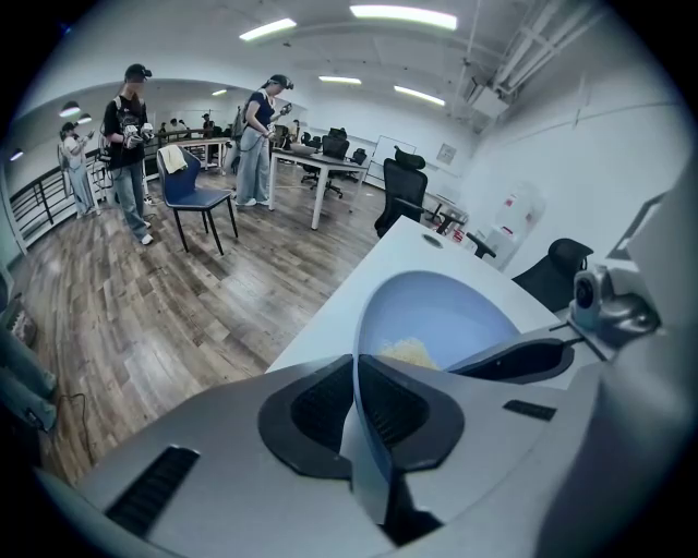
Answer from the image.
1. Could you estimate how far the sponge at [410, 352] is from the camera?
115 mm.
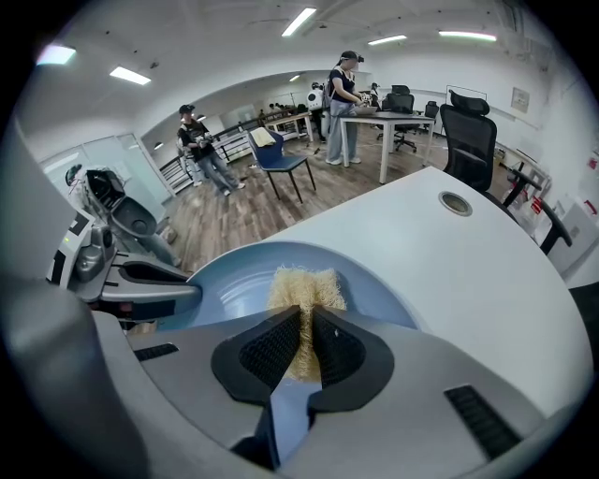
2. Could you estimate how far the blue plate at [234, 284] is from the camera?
149 mm.
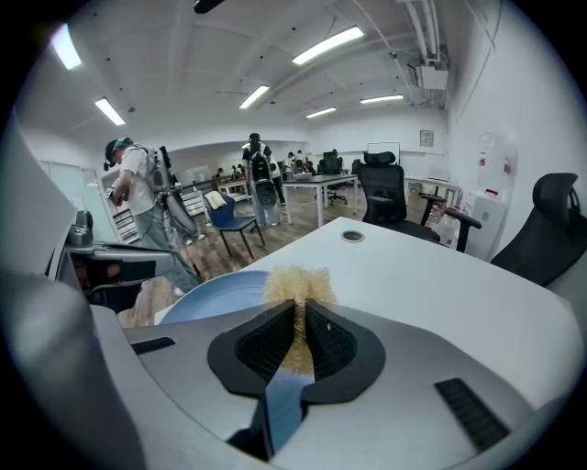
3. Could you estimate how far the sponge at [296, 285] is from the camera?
113 mm.
